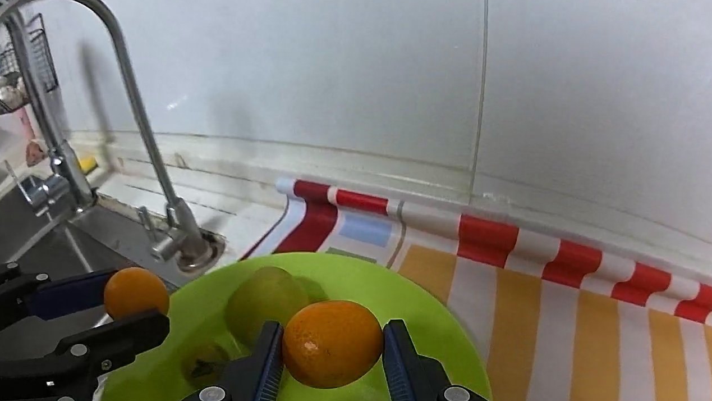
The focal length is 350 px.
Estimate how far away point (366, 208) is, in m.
0.265
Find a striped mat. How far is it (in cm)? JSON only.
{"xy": [581, 328], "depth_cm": 18.7}
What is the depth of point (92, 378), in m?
0.094
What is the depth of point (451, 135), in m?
0.224
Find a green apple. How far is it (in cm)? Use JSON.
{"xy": [267, 300], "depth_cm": 17.9}
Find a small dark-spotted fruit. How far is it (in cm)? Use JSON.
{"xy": [206, 361], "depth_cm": 17.1}
